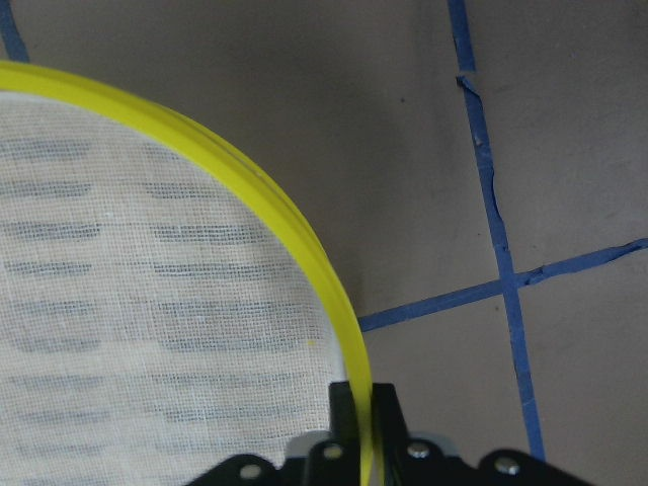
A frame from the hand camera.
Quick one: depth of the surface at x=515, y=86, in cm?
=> 28
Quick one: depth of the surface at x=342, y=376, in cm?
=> 16
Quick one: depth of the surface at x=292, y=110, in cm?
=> 27
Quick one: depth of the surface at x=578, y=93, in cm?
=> 29
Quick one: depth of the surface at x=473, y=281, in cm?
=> 30
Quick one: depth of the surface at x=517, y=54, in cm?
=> 28
